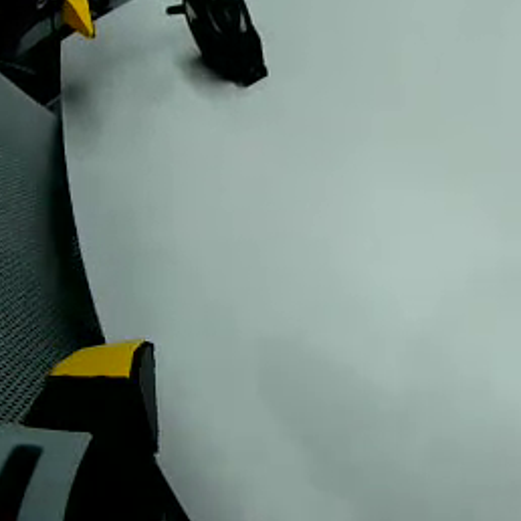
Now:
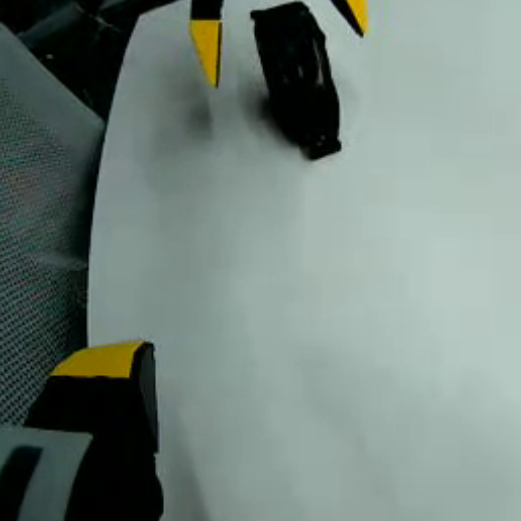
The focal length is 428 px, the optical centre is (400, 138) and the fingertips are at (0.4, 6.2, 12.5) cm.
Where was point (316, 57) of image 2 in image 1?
[237, 3]
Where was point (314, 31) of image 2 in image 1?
out of view
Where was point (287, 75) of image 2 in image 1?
[216, 21]
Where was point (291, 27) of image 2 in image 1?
out of view
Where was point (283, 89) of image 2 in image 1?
[213, 39]
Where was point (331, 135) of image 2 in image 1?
[259, 65]
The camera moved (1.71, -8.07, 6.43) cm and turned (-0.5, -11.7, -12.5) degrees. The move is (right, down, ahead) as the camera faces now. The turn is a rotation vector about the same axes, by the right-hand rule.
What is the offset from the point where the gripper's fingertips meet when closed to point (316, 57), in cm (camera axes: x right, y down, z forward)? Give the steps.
Match in image 1: (237, 3)
Lens distortion: too large to triangulate
Depth by eye ≈ 28.1 cm
Right of the camera ≈ -5.7 cm
Down from the camera ≈ -5.4 cm
Offset = (right, down, depth) - fingertips = (-5.7, -5.4, 28.1) - (0.4, 6.2, 12.5) = (-6.1, -11.6, 15.6) cm
Between the fingers? no
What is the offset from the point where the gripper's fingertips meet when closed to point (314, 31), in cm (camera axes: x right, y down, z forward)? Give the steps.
Match in image 1: out of view, so can't triangulate
Depth by eye ≈ 28.5 cm
Right of the camera ≈ -6.0 cm
Down from the camera ≈ -7.4 cm
Offset = (right, down, depth) - fingertips = (-6.0, -7.4, 28.5) - (0.4, 6.2, 12.5) = (-6.4, -13.6, 16.0) cm
Between the fingers? no
